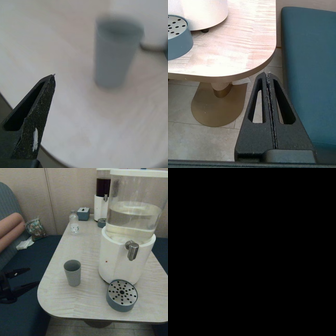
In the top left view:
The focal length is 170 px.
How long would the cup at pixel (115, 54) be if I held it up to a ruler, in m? ~0.122 meters.
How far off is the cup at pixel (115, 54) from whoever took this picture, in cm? ~25.5 centimeters.
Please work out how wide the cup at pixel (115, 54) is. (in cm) ~6.5 centimeters.
